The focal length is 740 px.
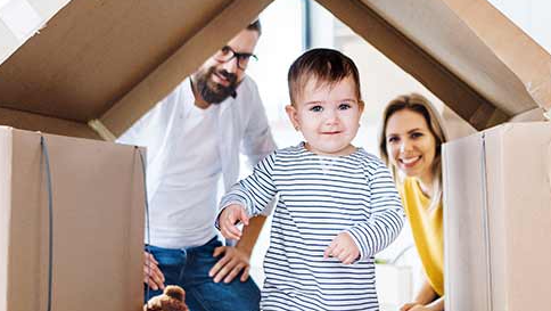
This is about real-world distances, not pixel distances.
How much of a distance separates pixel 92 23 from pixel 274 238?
0.45 metres

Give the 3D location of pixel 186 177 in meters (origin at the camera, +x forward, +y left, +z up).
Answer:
(1.90, 0.22, -0.06)

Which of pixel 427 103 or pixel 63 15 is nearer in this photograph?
pixel 63 15

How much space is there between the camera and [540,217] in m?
0.84

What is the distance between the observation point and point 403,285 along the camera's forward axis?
8.46 ft

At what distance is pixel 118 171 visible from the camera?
131 centimetres

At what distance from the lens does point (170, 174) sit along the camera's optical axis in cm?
190

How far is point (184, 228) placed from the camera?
6.15 feet

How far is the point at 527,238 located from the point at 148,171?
126cm

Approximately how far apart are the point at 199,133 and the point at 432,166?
0.60 metres

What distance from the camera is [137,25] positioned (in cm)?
126

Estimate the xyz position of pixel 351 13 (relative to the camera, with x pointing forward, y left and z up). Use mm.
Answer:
(1506, -155, 288)

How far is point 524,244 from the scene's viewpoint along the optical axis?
838 millimetres

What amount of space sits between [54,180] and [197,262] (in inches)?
34.7

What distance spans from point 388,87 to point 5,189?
409cm

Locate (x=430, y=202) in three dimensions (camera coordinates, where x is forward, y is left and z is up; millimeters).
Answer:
(1737, -372, -111)

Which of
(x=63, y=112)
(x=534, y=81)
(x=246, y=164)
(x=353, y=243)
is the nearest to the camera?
(x=534, y=81)

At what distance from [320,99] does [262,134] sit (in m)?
0.78

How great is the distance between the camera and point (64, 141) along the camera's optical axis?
1066 mm

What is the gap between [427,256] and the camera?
1.76m

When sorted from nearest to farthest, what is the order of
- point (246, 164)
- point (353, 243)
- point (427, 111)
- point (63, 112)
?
1. point (353, 243)
2. point (63, 112)
3. point (427, 111)
4. point (246, 164)

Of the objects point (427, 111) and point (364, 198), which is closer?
point (364, 198)
